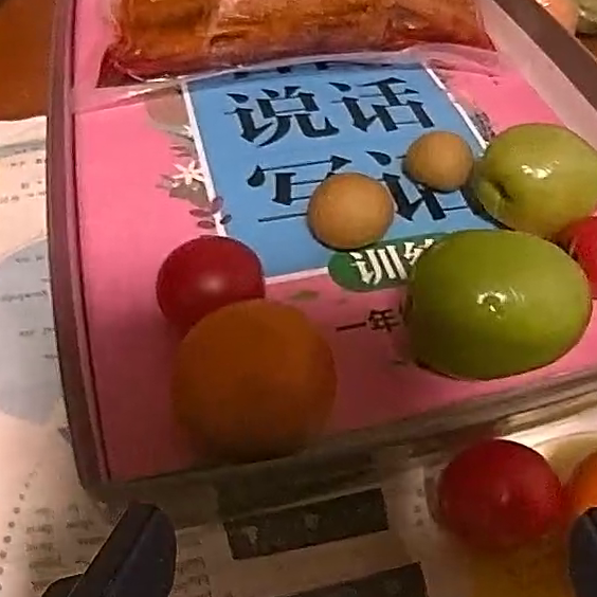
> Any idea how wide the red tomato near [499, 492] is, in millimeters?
Just about 33 millimeters.
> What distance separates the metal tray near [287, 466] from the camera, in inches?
Roughly 5.5 inches from the viewpoint.
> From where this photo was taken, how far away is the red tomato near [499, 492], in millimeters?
Roughly 158 millimeters.
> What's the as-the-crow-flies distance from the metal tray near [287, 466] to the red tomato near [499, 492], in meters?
I'd say 0.054 meters.
